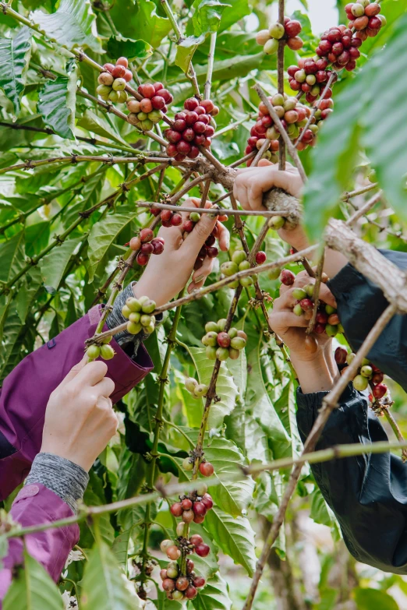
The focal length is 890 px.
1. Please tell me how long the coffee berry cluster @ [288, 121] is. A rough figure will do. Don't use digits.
Ten centimetres
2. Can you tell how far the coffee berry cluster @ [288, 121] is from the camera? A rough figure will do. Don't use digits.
Ninety-one centimetres
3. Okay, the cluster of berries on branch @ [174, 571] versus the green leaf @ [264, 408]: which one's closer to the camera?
The cluster of berries on branch
